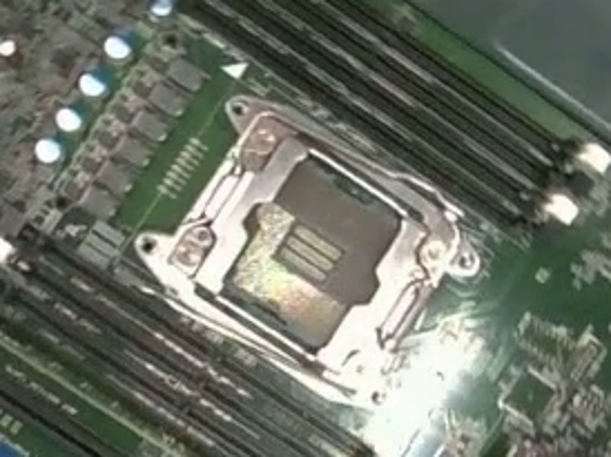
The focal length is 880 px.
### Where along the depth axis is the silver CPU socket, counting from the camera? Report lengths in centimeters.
30.1 cm

